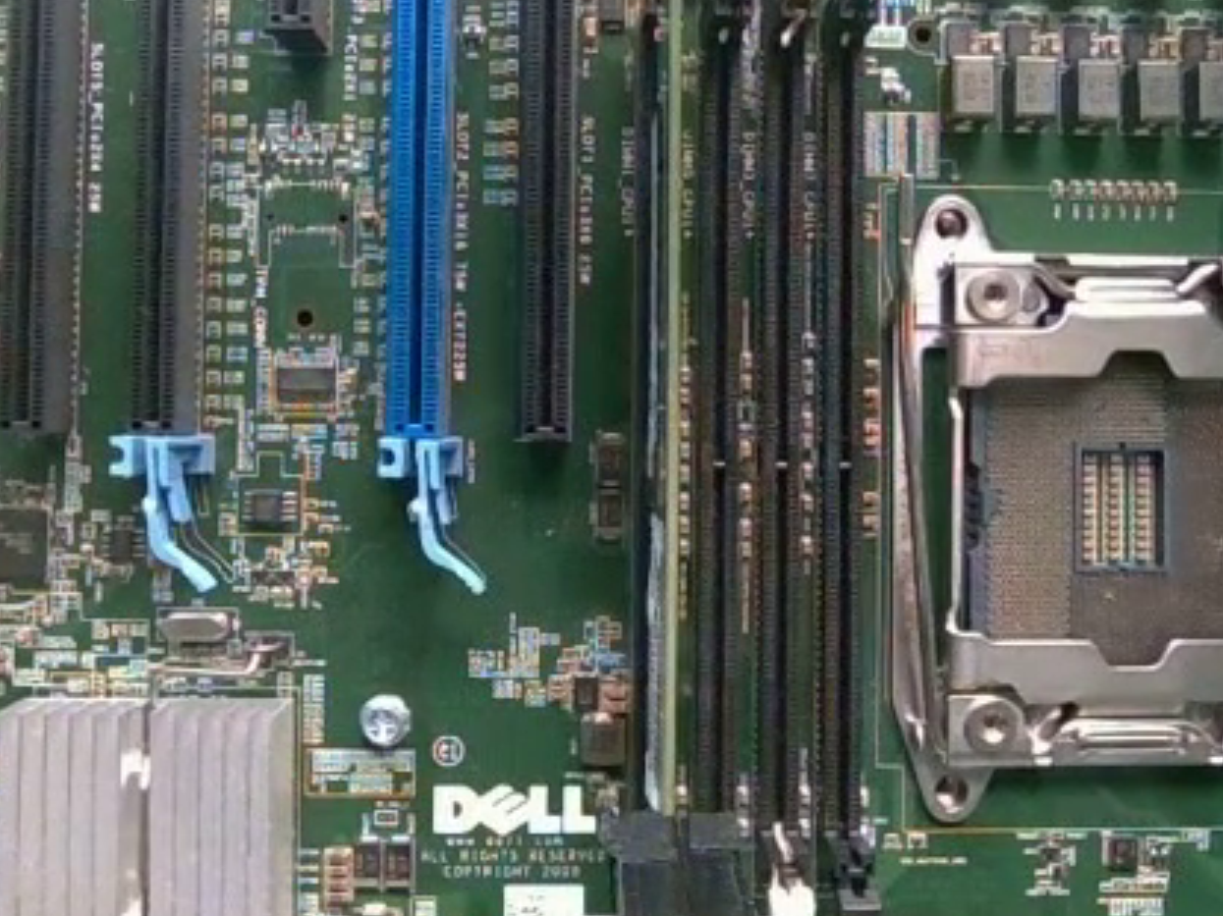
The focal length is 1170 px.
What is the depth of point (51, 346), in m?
0.184
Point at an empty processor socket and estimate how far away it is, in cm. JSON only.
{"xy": [1130, 516], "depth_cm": 19.3}
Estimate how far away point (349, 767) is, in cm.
19.0
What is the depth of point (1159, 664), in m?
0.190
